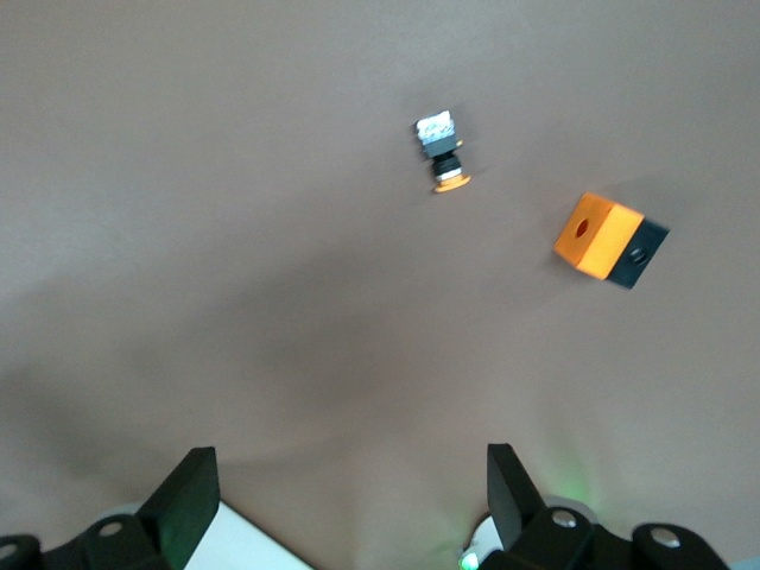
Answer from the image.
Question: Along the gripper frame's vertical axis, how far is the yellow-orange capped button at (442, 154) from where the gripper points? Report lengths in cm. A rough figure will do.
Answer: 16 cm up.

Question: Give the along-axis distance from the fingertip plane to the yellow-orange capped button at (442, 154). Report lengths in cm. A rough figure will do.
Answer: 33 cm.

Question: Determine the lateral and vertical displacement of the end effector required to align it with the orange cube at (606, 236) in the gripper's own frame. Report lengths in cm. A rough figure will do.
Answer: 23 cm to the right and 8 cm up.

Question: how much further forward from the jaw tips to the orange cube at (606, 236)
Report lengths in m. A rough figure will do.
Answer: 0.30 m.

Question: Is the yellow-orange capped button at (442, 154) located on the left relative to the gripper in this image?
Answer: No.

